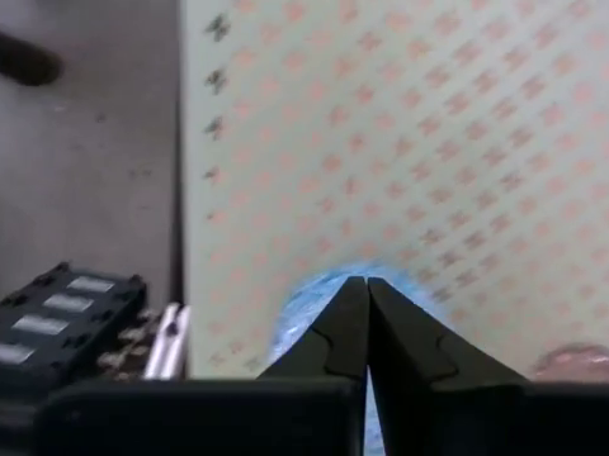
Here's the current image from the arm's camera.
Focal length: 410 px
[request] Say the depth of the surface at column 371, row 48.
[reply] Looking through the camera, the surface at column 371, row 48 is about 131 mm away.
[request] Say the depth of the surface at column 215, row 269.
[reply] Looking through the camera, the surface at column 215, row 269 is about 163 mm away.
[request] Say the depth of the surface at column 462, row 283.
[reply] Looking through the camera, the surface at column 462, row 283 is about 155 mm away.
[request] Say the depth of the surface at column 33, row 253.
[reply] Looking through the camera, the surface at column 33, row 253 is about 1288 mm away.
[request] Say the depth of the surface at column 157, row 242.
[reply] Looking through the camera, the surface at column 157, row 242 is about 1242 mm away.
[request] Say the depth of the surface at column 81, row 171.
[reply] Looking through the camera, the surface at column 81, row 171 is about 1194 mm away.
